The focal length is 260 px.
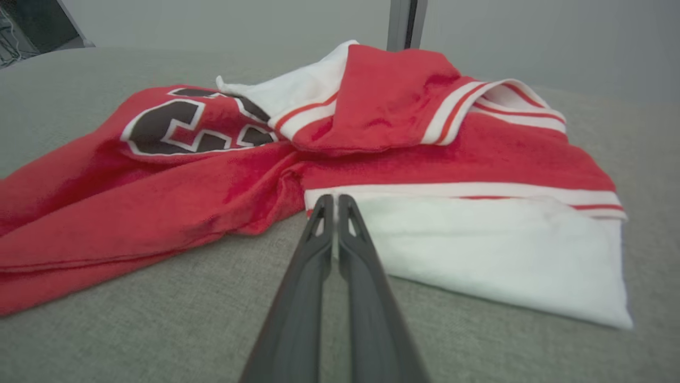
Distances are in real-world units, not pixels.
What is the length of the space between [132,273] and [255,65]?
0.242 meters

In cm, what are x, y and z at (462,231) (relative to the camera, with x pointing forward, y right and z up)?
(12.0, 5.8, -1.9)

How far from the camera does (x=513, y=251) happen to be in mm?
115

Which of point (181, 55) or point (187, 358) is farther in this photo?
point (181, 55)

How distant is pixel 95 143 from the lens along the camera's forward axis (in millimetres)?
121

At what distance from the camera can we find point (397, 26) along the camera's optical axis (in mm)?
504

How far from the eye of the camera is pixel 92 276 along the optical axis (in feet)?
0.390

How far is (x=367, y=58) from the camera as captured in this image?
0.561ft

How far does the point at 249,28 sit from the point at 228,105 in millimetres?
568

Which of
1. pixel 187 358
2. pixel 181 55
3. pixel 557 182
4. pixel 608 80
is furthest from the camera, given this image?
pixel 608 80

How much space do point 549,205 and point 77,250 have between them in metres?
0.221

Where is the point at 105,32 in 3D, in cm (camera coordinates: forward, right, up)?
(76.8, -71.6, 48.7)

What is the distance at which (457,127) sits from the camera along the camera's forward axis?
0.441ft

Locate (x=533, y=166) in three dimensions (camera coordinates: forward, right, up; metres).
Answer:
(0.137, 0.105, 0.013)

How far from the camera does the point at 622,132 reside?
0.202m

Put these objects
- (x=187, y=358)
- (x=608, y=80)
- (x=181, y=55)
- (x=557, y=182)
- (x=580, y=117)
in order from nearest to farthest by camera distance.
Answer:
(x=187, y=358) < (x=557, y=182) < (x=580, y=117) < (x=181, y=55) < (x=608, y=80)

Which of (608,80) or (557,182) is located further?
(608,80)

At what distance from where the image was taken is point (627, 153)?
18.5 cm

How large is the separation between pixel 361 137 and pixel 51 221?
5.92 inches

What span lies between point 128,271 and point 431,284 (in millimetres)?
143

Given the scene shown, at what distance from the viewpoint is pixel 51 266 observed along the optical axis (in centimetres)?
11.5

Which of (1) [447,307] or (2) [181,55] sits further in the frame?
(2) [181,55]

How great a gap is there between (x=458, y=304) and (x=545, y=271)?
40 mm
